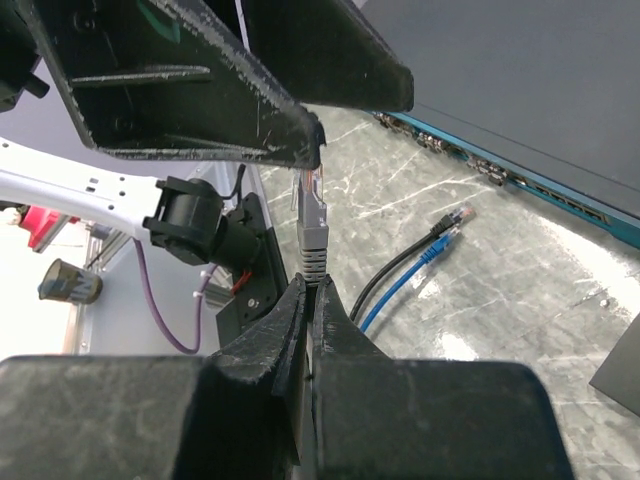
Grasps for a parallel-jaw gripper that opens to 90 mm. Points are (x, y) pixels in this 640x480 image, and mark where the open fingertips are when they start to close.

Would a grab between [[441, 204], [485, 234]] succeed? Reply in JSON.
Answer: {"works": false, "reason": "slips"}

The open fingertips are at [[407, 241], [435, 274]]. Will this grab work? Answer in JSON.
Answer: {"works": true}

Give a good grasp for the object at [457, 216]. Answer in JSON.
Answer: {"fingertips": [[395, 248], [428, 282]]}

